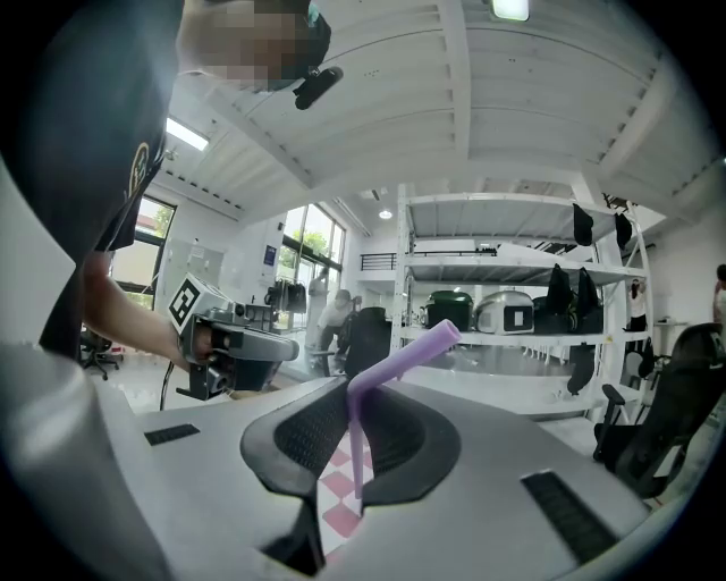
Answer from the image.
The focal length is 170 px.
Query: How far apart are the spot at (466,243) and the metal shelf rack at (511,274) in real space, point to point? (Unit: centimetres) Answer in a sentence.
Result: The estimated distance from the metal shelf rack at (511,274) to the spot at (466,243) is 571.6 centimetres.
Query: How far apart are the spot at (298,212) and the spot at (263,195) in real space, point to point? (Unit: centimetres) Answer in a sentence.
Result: The estimated distance from the spot at (263,195) to the spot at (298,212) is 210.6 centimetres.
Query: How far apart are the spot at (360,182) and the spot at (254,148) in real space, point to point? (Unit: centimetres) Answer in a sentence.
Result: The estimated distance from the spot at (254,148) to the spot at (360,182) is 137.5 centimetres.
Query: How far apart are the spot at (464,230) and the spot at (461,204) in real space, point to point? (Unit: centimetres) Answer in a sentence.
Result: The estimated distance from the spot at (461,204) to the spot at (464,230) is 43.6 centimetres.
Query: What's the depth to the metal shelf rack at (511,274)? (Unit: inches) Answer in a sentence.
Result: The z-distance from the camera to the metal shelf rack at (511,274) is 40.6 inches.
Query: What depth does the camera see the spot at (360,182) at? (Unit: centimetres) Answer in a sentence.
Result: Measured from the camera, the spot at (360,182) is 189.5 centimetres away.
